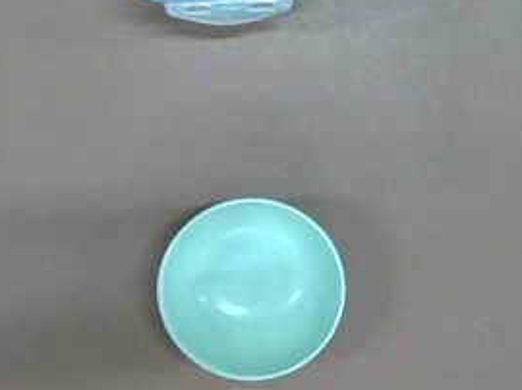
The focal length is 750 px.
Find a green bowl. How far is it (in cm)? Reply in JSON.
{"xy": [250, 292], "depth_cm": 58.7}
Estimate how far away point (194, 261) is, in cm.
57.0
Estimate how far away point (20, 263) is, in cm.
58.7
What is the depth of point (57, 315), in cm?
59.5
